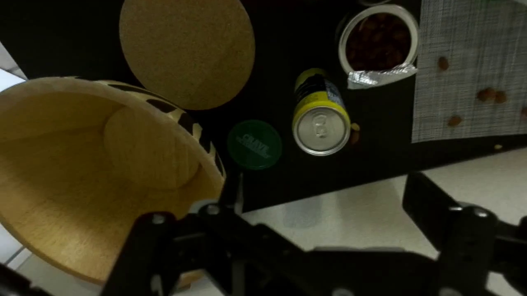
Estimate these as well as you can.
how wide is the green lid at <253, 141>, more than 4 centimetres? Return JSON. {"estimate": true}
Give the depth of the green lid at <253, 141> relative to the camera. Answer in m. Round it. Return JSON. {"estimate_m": 0.47}
